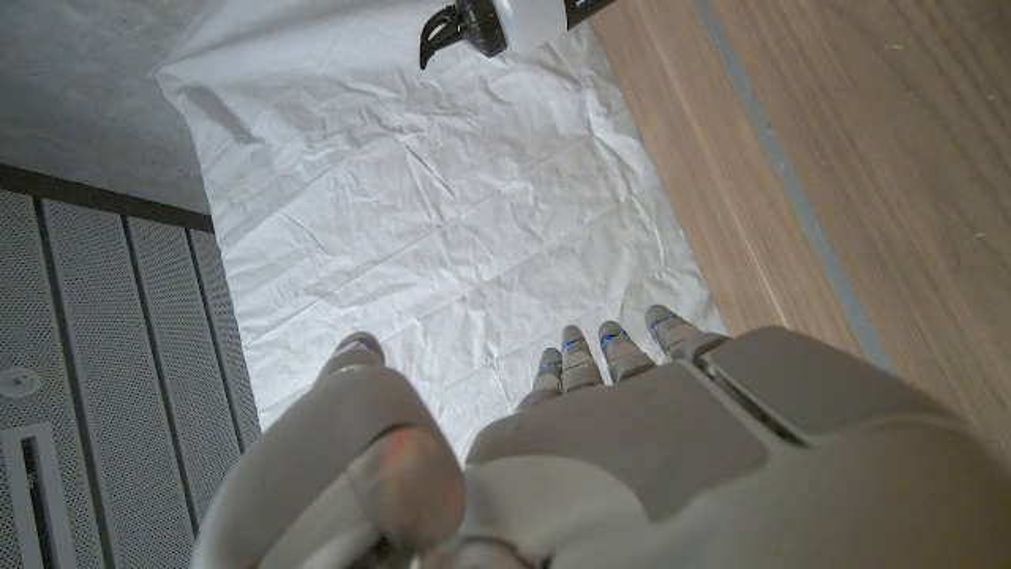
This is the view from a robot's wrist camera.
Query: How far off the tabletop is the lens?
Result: About 15.7 centimeters
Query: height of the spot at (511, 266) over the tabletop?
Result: About 25.3 centimeters
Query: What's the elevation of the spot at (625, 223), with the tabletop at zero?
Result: About 6.7 centimeters
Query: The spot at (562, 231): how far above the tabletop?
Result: About 15.7 centimeters
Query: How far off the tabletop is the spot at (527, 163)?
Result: About 17.2 centimeters
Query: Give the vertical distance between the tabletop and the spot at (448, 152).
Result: About 29.0 centimeters
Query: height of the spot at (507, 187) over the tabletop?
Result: About 21.5 centimeters
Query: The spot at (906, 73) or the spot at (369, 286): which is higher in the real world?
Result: The spot at (369, 286)
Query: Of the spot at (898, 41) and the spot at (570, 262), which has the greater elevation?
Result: The spot at (570, 262)
